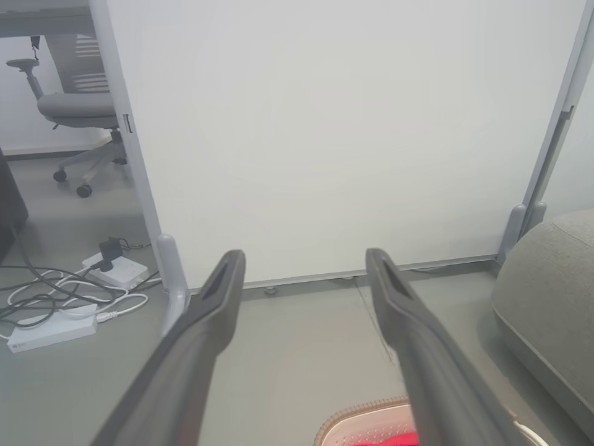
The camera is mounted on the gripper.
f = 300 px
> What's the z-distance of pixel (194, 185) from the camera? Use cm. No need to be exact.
66
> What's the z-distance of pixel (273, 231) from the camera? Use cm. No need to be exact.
75
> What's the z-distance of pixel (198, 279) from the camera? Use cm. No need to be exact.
78
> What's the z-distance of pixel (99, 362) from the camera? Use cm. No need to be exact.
70
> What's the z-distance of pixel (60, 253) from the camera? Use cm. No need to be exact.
113
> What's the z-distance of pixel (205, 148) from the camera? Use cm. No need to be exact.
62
